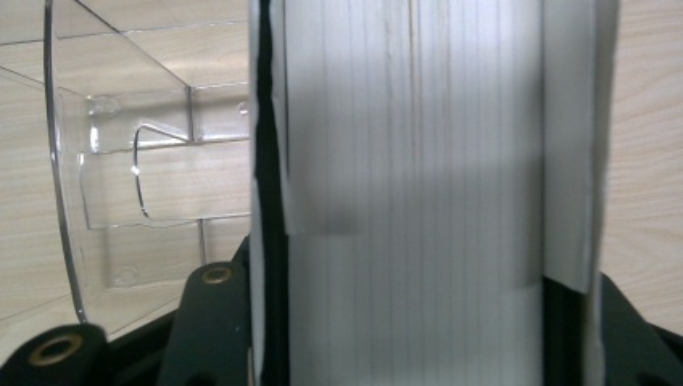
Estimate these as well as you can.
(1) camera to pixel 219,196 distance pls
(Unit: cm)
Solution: The camera is separated from pixel 219,196 by 25.1 centimeters.
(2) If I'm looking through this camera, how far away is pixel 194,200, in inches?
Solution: Pixel 194,200 lies at roughly 9.9 inches from the camera.
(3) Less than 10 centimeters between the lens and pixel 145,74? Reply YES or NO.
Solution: NO
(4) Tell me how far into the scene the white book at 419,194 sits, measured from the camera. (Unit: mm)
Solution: Relative to the camera, the white book at 419,194 sits at a depth of 62 millimeters.
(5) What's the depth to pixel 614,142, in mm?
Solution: The z-distance from the camera to pixel 614,142 is 257 millimeters.
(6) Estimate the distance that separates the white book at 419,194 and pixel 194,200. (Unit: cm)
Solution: The white book at 419,194 and pixel 194,200 sit about 22.3 centimeters from each other.
